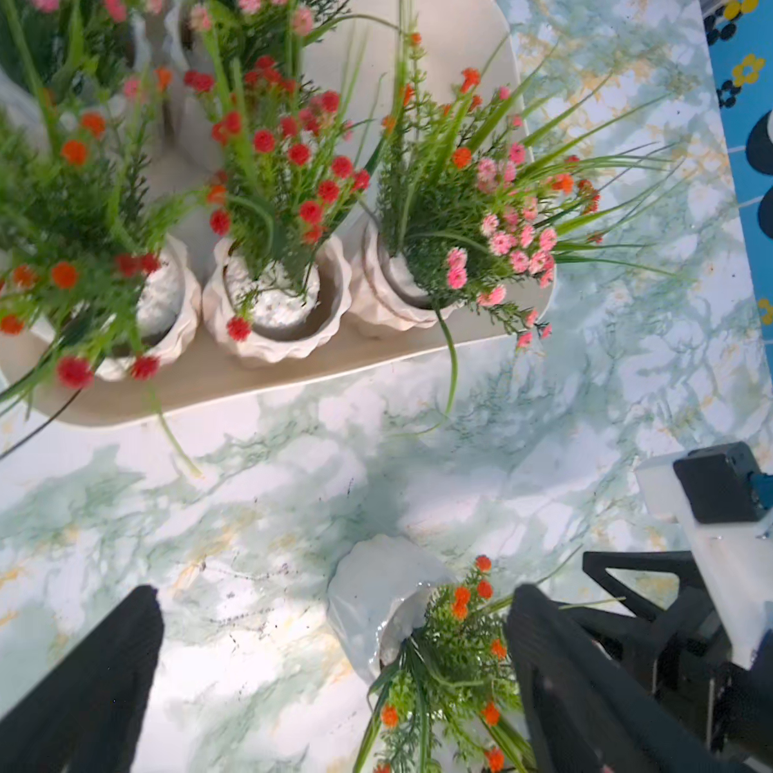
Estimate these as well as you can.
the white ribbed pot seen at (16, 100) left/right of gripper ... Left
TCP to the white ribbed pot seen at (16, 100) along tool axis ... 187 millimeters
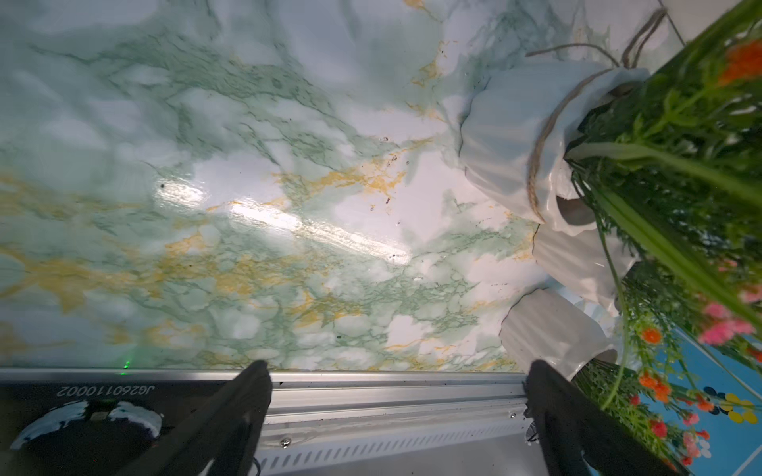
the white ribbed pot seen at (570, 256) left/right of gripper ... Right
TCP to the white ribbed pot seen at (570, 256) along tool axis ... 144 millimeters
